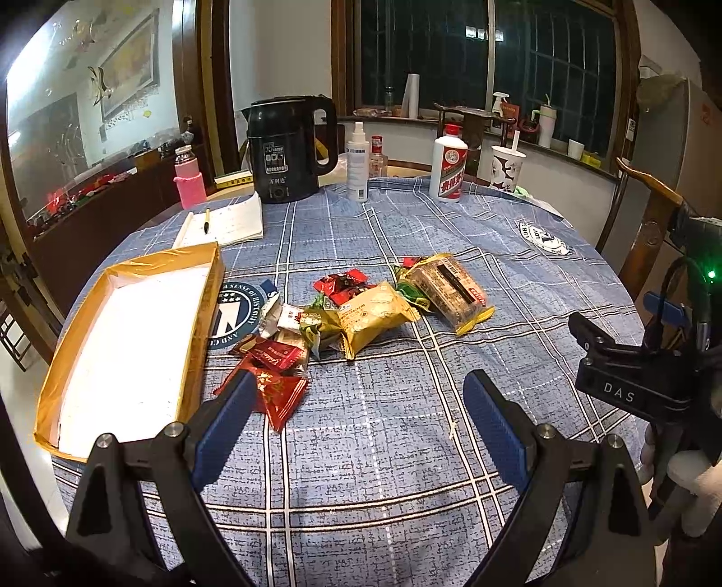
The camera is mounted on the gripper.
<question>What's the camera's distance to the black electric kettle at 289,149 in cm? Return JSON.</question>
<answer>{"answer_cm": 50}</answer>
<question>Judging by depth only, is the pink-sleeved bottle at 189,180 nearer to the viewer than point 177,95? Return JSON.</question>
<answer>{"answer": true}</answer>
<question>Does the camera see the open white notebook at 225,222 from a shorter distance than point 351,530? Return JSON.</question>
<answer>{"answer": false}</answer>
<question>What distance is there between the open white notebook at 225,222 and the black electric kettle at 289,149 in cm? Return JSON.</question>
<answer>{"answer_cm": 20}</answer>
<question>Estimate depth: point 330,397. Answer in cm. Return JSON.</question>
<answer>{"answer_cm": 23}</answer>
<question>Find the depth of point 466,254. Answer in cm. Return JSON.</question>
<answer>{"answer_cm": 40}</answer>
